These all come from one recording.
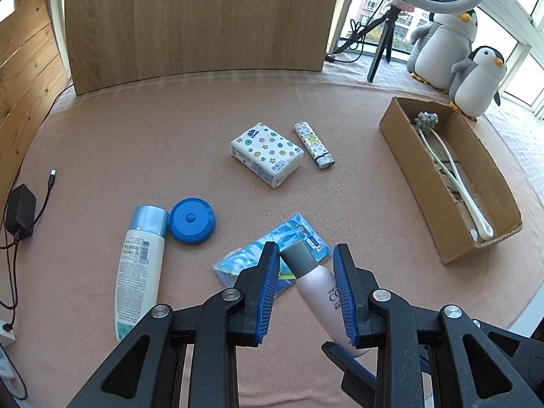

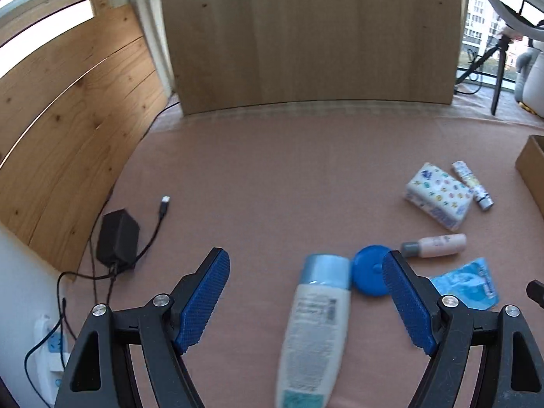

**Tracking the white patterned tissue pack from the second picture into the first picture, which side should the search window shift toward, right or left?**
Left

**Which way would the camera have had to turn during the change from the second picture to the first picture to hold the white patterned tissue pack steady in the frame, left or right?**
Left

